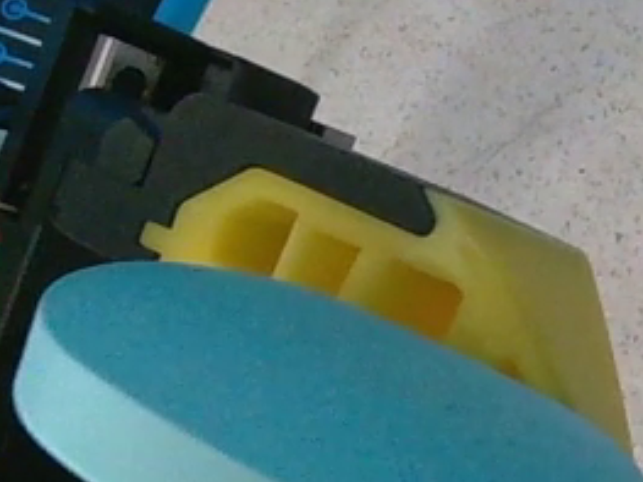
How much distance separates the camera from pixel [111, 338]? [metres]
0.081 m
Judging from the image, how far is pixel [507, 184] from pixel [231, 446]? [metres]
0.413 m
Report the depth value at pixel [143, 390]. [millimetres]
73 mm
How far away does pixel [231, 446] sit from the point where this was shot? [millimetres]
69 mm
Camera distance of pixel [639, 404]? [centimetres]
39.5 cm
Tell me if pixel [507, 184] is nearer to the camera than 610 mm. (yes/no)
yes
